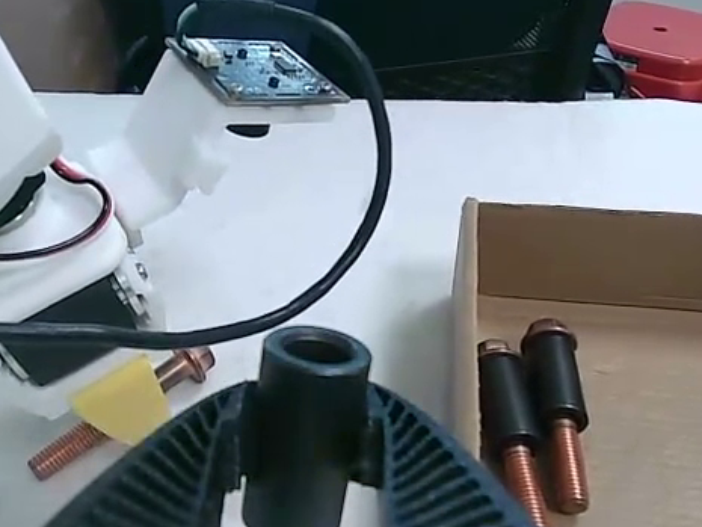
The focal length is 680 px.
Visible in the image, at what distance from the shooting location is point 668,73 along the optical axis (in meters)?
1.692

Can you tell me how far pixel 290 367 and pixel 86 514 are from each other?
0.042 m

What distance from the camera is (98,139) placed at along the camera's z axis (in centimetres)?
45.3

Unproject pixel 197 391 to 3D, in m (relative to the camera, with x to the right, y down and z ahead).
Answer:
(-0.063, 0.053, 0.276)

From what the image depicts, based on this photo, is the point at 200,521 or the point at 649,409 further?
the point at 649,409

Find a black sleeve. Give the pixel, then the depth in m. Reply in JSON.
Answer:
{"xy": [310, 440], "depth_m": 0.123}

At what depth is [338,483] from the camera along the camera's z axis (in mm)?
130

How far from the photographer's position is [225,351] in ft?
0.965

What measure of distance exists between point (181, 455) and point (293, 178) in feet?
1.018

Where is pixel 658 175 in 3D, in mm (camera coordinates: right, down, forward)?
(183, -52, 416)

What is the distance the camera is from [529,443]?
9.80 inches

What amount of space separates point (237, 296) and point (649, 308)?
7.49 inches

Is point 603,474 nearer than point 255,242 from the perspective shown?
Yes

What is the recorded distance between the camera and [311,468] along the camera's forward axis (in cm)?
12.6

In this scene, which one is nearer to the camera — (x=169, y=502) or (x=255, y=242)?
(x=169, y=502)

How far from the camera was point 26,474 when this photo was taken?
0.795ft

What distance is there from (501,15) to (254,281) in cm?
50.8

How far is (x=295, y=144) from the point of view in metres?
0.441
